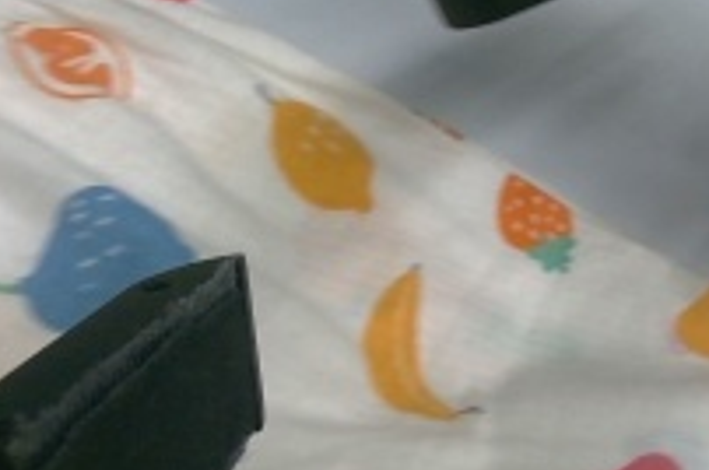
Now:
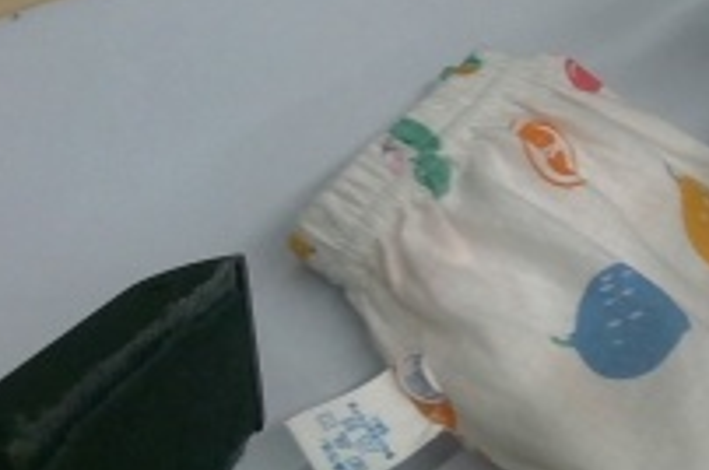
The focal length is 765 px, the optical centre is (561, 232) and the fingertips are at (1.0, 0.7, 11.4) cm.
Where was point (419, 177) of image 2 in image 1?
out of view
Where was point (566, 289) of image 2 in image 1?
[33, 222]
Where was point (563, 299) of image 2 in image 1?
[25, 236]
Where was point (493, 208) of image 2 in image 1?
out of view
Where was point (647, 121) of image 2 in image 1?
[248, 36]
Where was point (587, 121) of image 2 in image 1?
[147, 28]
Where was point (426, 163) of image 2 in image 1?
out of view
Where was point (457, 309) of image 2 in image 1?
out of view
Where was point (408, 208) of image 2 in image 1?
out of view
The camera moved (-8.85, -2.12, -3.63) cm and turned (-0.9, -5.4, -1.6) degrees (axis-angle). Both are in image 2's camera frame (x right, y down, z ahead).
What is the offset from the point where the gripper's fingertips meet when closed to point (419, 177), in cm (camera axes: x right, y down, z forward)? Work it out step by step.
In image 1: out of view, so can't triangulate
Estimated depth ≈ 19.2 cm
Right of the camera = (x − centre x) × depth / focal length = (419 − 561) × 19.2 / 765 = -3.6 cm
Down from the camera = (y − centre y) × depth / focal length = (177 − 232) × 19.2 / 765 = -1.4 cm
From the fingertips = (right, down, depth) − fingertips = (-3.6, -1.4, 19.2) − (1.0, 0.7, 11.4) = (-4.6, -2.1, 7.8) cm
Would the fingertips close on that exact spot? no
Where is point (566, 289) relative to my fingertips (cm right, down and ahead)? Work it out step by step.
In image 1: (33, 222)
Lens distortion: small
Without the rotation = (33, 222) rotated by (0.9, 5.4, 1.6) degrees = (134, 198)
Disparity in x = 134 − 566 = -432 px
Pixels from centre = 134 − 561 = -427 px
Depth = (focal length × move right − pixels from centre × move ahead) / disparity = (765 × (-8.85) − (-427) × (-3.63)) / (-432) = (-6770.25 − 1550.01) / (-432) = -8320.26 / (-432) = 19.3 cm
Right of the camera = (x − centre x) × depth / focal length = (566 − 561) × 19.3 / 765 = 0.1 cm
Down from the camera = (y − centre y) × depth / focal length = (289 − 232) × 19.3 / 765 = 1.4 cm
From the fingertips = (right, down, depth) − fingertips = (0.1, 1.4, 19.3) − (1.0, 0.7, 11.4) = (-0.9, 0.7, 7.9) cm
Would the fingertips close on that exact spot? no
